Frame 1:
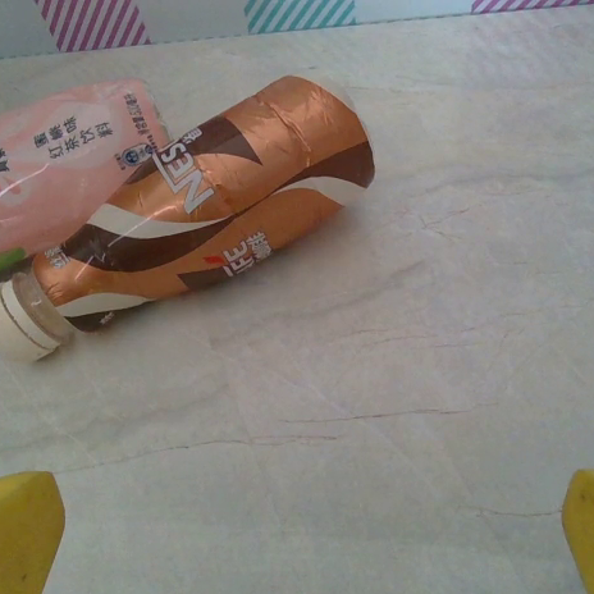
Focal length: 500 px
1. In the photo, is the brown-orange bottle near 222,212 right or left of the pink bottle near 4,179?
right
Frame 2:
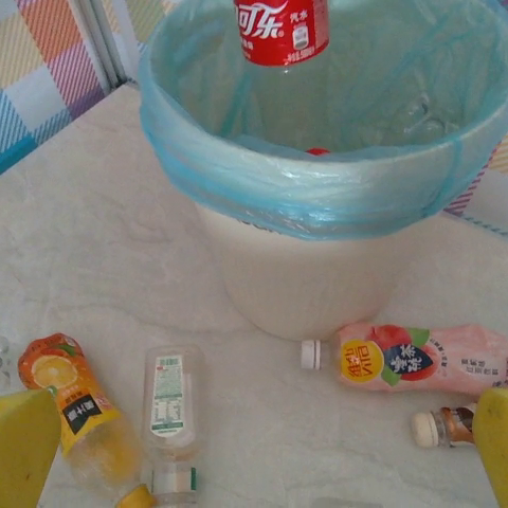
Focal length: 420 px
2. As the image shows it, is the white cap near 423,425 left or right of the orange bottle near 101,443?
right
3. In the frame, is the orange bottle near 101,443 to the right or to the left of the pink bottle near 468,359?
left
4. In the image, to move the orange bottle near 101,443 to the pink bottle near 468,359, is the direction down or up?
up
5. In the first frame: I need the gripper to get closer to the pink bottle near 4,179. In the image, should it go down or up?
up
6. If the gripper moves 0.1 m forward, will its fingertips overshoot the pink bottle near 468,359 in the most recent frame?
nope
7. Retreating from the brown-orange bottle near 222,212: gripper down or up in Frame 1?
down
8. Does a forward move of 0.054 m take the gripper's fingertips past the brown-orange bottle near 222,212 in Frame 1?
nope
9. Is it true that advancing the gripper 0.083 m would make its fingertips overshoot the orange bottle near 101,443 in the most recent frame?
nope
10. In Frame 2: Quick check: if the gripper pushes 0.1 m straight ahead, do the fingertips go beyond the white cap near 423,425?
nope
